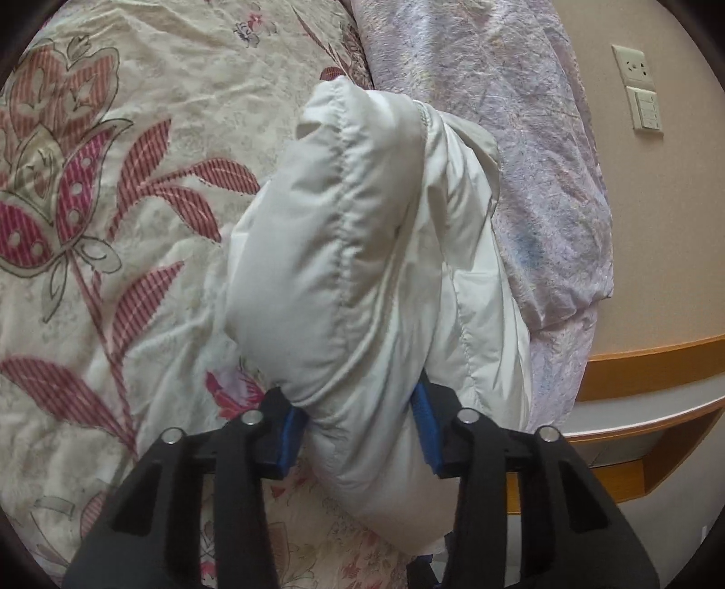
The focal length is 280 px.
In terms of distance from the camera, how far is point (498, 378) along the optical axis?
124 mm

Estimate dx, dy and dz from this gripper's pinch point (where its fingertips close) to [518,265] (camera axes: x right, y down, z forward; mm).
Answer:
(192, -73, 170)

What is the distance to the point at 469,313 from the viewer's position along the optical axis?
0.414 ft

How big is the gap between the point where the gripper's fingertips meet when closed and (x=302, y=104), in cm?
15.5

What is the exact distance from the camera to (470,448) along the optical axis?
6.5 cm

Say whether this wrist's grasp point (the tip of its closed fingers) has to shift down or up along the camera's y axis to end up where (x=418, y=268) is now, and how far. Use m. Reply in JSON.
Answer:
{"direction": "up", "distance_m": 0.046}

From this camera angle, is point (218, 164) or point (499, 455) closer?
point (499, 455)

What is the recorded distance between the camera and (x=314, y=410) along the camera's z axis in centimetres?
8.5

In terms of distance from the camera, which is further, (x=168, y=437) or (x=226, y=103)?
(x=226, y=103)

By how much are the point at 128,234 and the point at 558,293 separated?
17.14 inches

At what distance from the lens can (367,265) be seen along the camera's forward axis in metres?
0.085

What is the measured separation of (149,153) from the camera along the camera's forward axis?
0.206 ft

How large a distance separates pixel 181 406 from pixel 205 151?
93 mm

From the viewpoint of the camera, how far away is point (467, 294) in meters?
0.128

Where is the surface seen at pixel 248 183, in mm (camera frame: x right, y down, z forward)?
(-48, -48, 105)

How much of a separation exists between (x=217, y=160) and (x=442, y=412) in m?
0.124

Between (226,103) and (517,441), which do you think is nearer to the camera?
(517,441)

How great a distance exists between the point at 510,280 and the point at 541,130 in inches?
7.71

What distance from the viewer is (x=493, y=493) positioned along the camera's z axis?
47 millimetres

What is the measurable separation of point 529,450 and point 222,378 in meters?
0.107

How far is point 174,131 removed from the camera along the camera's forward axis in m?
0.070

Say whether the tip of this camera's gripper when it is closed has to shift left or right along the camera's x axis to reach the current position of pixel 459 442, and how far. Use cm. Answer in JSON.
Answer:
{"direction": "right", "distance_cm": 2.9}

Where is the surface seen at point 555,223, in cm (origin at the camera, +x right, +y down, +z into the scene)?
(24.9, -9.4, 28.4)

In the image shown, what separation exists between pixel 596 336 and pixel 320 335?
68.2 centimetres

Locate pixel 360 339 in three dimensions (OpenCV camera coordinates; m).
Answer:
(0.000, 0.013, 0.085)
